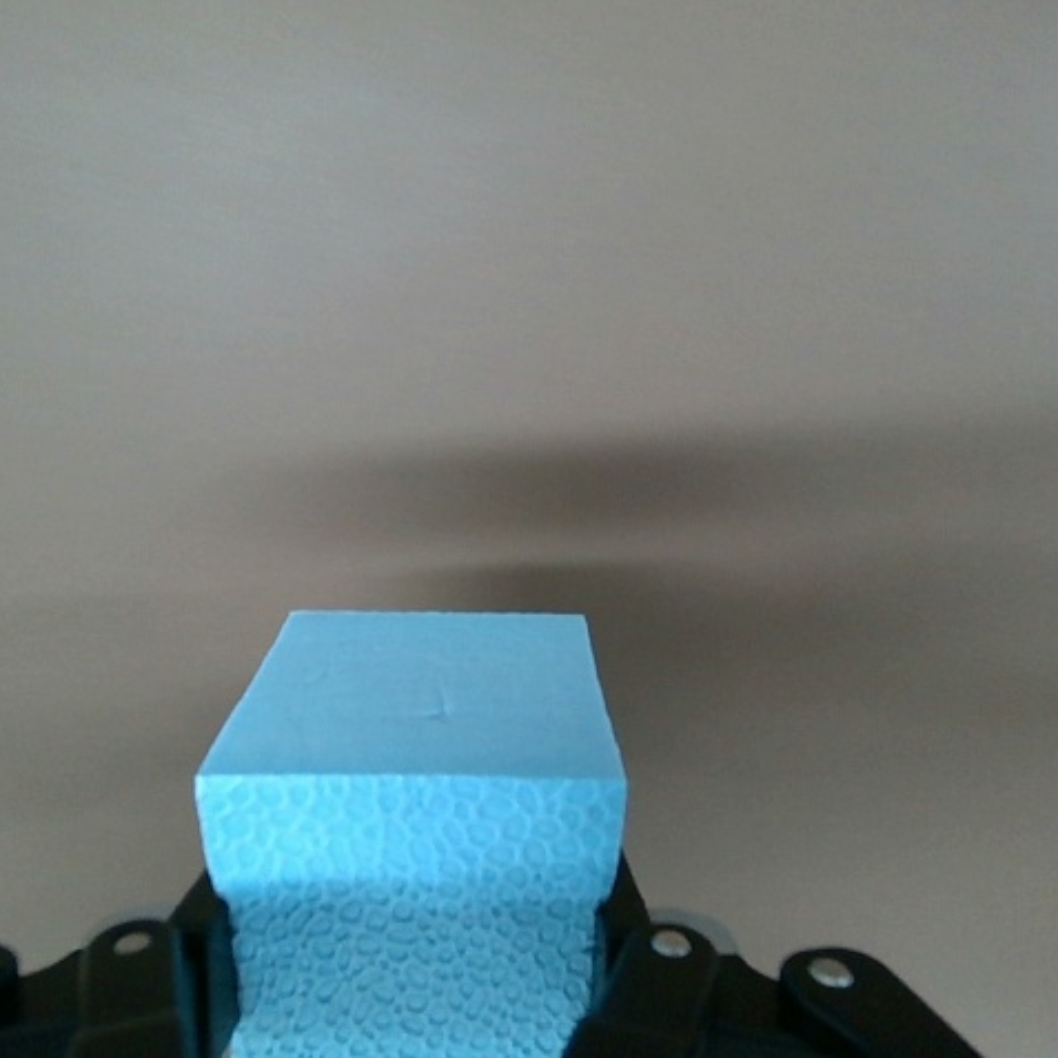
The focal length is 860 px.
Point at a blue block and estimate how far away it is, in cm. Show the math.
Pixel: (411, 786)
Opposite edges: (202, 835), (622, 835)
Span in pixels = 622 − 202 = 420 px
True span ≈ 6.0 cm
Distance = focal length × true span ÷ span in pixels = 860 × 6.0 ÷ 420 = 12.3 cm
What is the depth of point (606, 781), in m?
0.12
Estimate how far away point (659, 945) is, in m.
0.11
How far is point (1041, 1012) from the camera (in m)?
0.35
